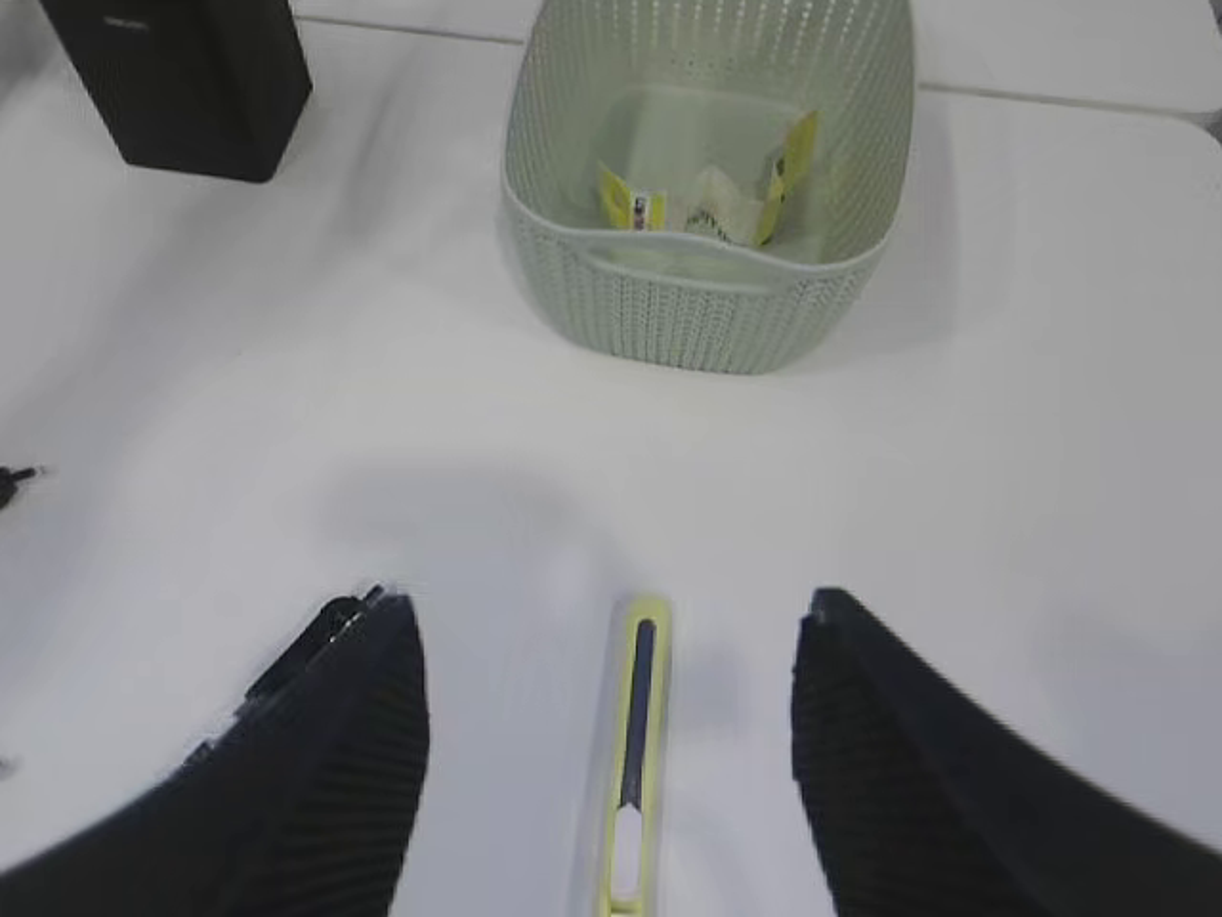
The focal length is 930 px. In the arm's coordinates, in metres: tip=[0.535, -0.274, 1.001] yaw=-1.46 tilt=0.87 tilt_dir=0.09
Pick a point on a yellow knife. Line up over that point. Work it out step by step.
Yellow knife: at (634, 747)
Spot straight below the gripper: (582, 778)
Offset right in the picture ≈ 0.018 m
Offset up in the picture ≈ 0.008 m
Picture right, in the arm's axes = (cos(yaw), sin(yaw)) = (cos(-1.46), sin(-1.46)) = (0.111, -0.994)
Picture up, in the arm's axes = (-sin(yaw), cos(yaw)) = (0.994, 0.111)
Move = offset right × picture right + offset up × picture up = 0.018 × (0.111, -0.994) + 0.008 × (0.994, 0.111) = (0.010, -0.017) m
Goal = tip + move = (0.535, -0.274) + (0.010, -0.017) = (0.545, -0.291) m
Length of the move = √(0.010² + (-0.017)²) = 0.01972 m
Lined up already (within 0.02 m)? 0.01972 < 0.02, so yes
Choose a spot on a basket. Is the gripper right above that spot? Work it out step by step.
Basket: at (707, 287)
Spot straight below the gripper: (582, 778)
Offset right in the picture ≈ 0.045 m
Offset up in the picture ≈ 0.159 m
Picture right, in the arm's axes = (cos(yaw), sin(yaw)) = (cos(-1.46), sin(-1.46)) = (0.111, -0.994)
Picture up, in the arm's axes = (-sin(yaw), cos(yaw)) = (0.994, 0.111)
Move = offset right × picture right + offset up × picture up = 0.045 × (0.111, -0.994) + 0.159 × (0.994, 0.111) = (0.163, -0.027) m
Goal = tip + move = (0.535, -0.274) + (0.163, -0.027) = (0.698, -0.301) m
Length of the move = √(0.163² + (-0.027)²) = 0.165 m
Lined up (within 0.02 m)? 0.165 ≥ 0.02, so no
